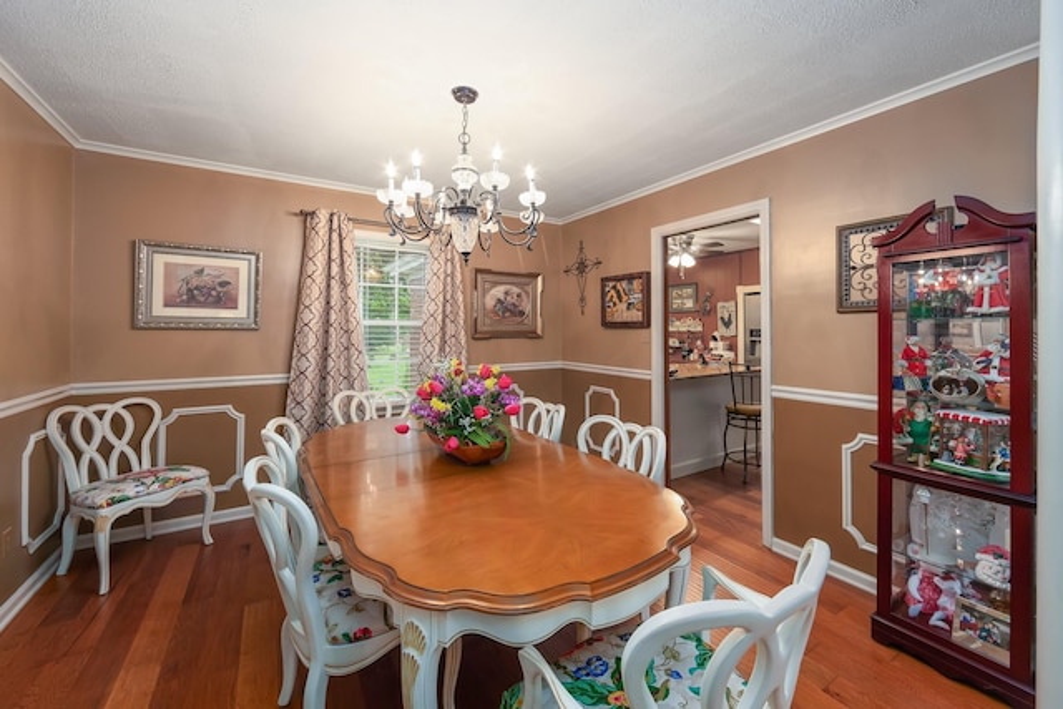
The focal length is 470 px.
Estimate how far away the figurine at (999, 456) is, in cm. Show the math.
Edge pixels: (1004, 442), (998, 472)
True size ≈ 11.7 cm
Size in pixels = √((1004 − 998)² + (472 − 442)²) = 31 px
Depth = focal length × true size / size in pixels = 470 × 11.7 / 31 = 177.4 cm
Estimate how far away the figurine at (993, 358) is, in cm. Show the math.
Edge pixels: (1000, 337), (1000, 381)
True size ≈ 16.6 cm
Size in pixels = 381 − 337 = 44 px
Depth = focal length × true size / size in pixels = 470 × 16.6 / 44 = 177.3 cm
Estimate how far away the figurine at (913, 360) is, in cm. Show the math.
Edge pixels: (914, 336), (912, 391)
True size ≈ 23.6 cm
Size in pixels = √((914 − 912)² + (391 − 336)²) = 55 px
Depth = focal length × true size / size in pixels = 470 × 23.6 / 55 = 201.7 cm
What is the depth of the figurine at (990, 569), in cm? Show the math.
Edge pixels: (993, 544), (993, 587)
True size ≈ 16.5 cm
Size in pixels = 587 − 544 = 43 px
Depth = focal length × true size / size in pixels = 470 × 16.5 / 43 = 180.3 cm
